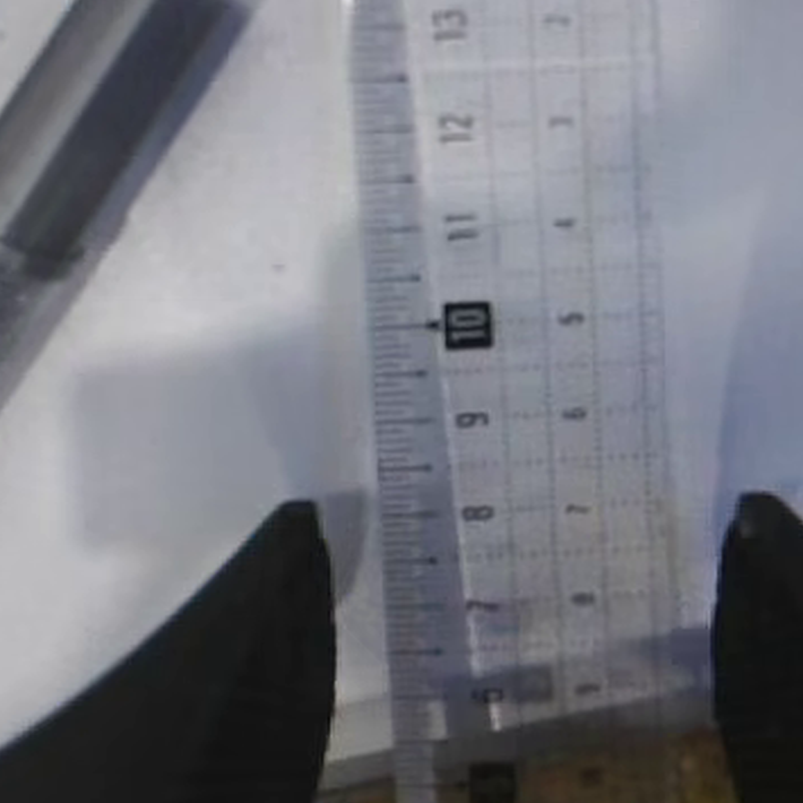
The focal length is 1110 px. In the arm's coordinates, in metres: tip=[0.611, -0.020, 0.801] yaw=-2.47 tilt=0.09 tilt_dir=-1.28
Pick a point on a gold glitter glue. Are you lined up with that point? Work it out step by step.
Gold glitter glue: at (709, 790)
Spot straight below the gripper: (519, 507)
Offset right in the image ≈ 0.020 m
Offset up in the image ≈ -0.029 m
Image right, in the arm's axes = (cos(yaw), sin(yaw)) = (cos(-2.47), sin(-2.47)) = (-0.783, -0.622)
Image up, in the arm's axes = (-sin(yaw), cos(yaw)) = (0.622, -0.783)
Move = offset right * image right + offset up * image up = 0.020 * (-0.783, -0.622) + (-0.029) * (0.622, -0.783) = (-0.034, 0.010) m
New position = tip + move = (0.611, -0.020) + (-0.034, 0.010) = (0.577, -0.010) m
Distance to move = sqrt((-0.034)^2 + 0.010^2) = 0.035 m
Lined up (within 0.02 m)? 0.035 >= 0.02, so no
